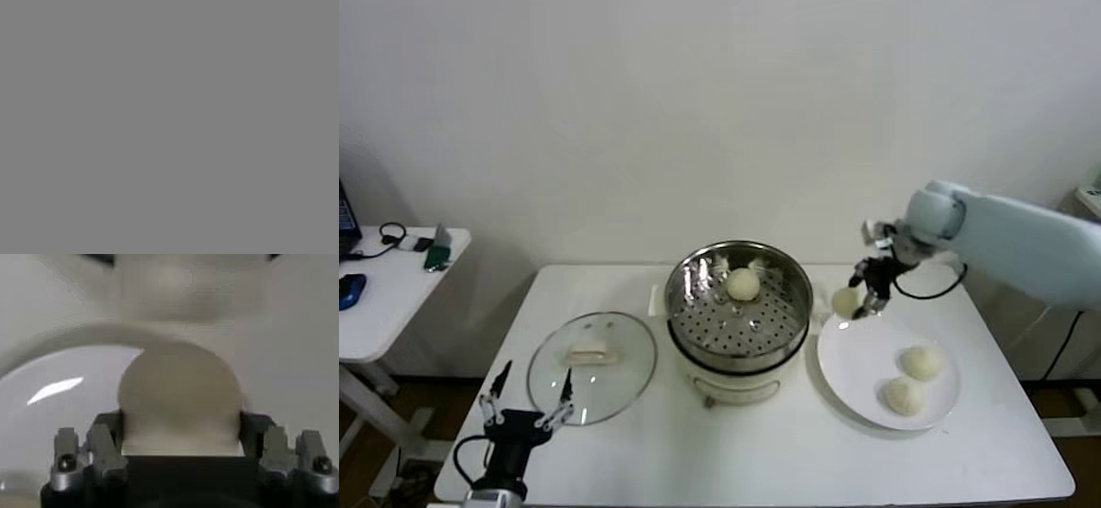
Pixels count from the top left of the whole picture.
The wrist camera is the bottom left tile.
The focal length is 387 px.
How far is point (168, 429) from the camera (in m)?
0.21
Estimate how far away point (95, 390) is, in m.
0.37
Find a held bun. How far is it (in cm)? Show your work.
Location: (179, 391)
Edge pixels: (118, 399), (243, 399)
Apparent span = 243 - 118 = 125 px
Physical span ~ 7.2 cm
Depth = focal length * physical span / apparent span = 387 * 7.2 / 125 = 22.3 cm
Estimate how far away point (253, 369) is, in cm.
40.6
